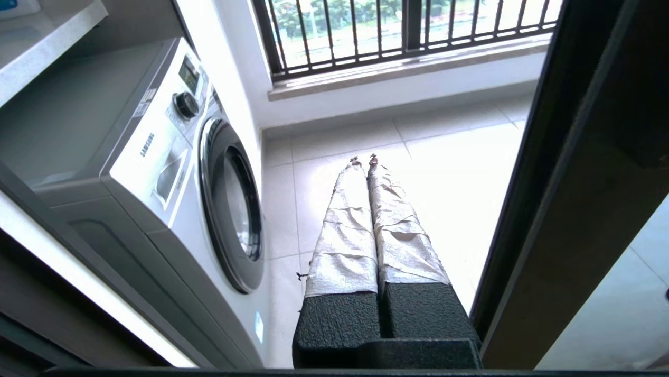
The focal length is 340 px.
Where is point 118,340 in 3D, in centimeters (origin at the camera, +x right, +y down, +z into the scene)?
(-25.0, 17.6, 39.6)

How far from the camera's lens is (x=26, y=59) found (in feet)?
1.982

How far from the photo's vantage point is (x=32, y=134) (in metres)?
0.578

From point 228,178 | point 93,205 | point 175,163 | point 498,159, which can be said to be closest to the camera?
point 93,205

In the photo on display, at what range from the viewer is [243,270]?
0.830m

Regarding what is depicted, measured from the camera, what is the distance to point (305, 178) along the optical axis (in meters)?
1.670

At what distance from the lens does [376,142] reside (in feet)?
5.888

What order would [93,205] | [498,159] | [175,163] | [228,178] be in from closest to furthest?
[93,205], [175,163], [228,178], [498,159]

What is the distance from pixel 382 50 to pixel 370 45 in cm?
6.4

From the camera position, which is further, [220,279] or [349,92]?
[349,92]

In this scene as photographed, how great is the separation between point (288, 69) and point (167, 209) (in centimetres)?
140.0

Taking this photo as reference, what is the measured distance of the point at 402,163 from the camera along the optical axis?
166.3 centimetres

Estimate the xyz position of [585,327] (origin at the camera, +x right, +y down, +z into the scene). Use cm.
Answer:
(76.7, 42.5, 104.2)

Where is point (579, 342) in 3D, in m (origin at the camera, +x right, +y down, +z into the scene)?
(0.732, 0.461, 1.018)

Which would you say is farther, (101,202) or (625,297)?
(625,297)

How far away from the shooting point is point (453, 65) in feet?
5.845

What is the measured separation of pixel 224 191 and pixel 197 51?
44.6 centimetres

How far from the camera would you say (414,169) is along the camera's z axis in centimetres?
162.3

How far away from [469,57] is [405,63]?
1.054 ft

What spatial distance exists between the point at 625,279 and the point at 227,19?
180.4cm

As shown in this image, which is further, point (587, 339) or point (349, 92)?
point (349, 92)

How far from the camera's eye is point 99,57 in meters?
0.802

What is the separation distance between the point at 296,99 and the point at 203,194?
117.9 centimetres
